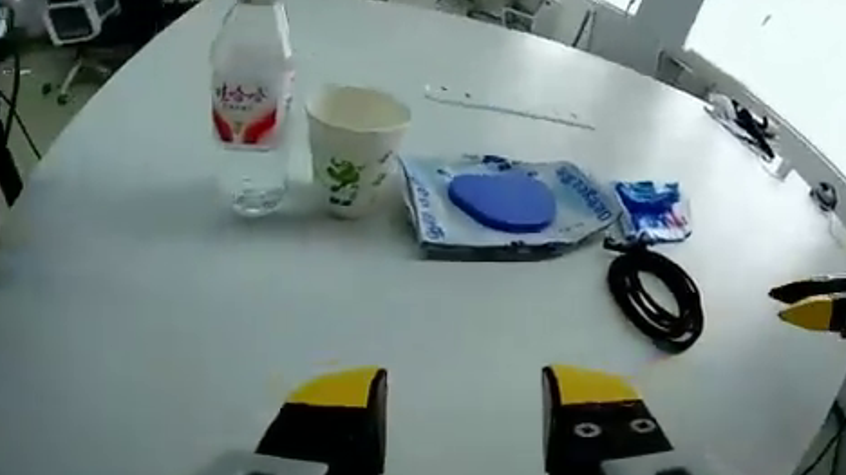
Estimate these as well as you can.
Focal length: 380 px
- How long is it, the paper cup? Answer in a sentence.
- It comes to about 3.6 in.
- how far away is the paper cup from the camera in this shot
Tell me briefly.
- Looks like 9.3 in.
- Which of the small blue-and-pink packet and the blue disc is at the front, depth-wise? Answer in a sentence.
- That would be the blue disc.
